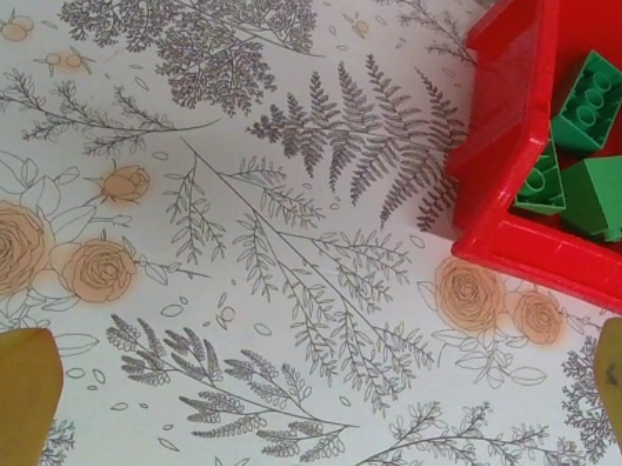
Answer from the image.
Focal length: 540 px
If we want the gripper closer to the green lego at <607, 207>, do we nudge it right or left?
right
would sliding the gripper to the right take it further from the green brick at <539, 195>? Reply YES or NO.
NO
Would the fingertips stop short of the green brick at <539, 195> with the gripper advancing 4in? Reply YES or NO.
YES
